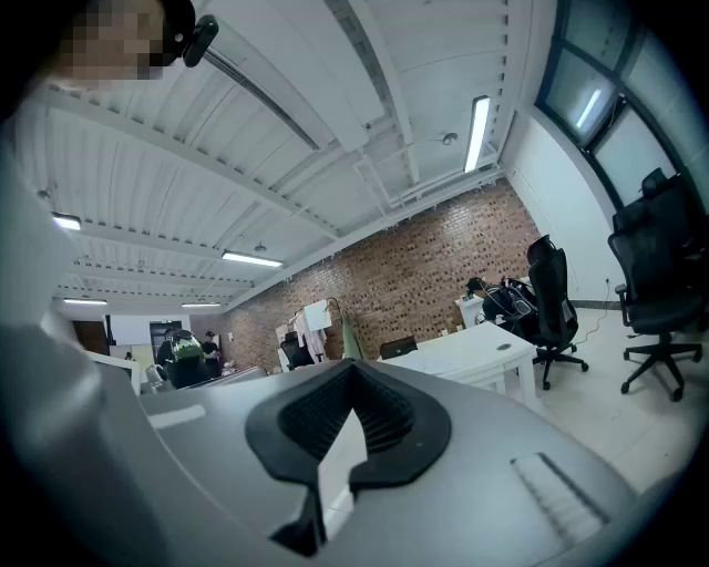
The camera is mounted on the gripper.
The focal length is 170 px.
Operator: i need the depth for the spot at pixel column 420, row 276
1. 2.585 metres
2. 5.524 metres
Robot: 1. 2.585 metres
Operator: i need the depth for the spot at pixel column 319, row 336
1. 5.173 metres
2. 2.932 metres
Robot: 2. 2.932 metres
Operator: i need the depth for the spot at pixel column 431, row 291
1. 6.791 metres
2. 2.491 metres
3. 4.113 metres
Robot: 2. 2.491 metres
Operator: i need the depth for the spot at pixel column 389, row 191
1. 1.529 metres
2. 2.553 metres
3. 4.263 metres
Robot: 2. 2.553 metres
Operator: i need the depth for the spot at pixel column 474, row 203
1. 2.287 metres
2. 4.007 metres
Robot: 1. 2.287 metres
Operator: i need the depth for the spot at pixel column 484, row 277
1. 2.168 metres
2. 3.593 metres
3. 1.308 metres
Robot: 1. 2.168 metres
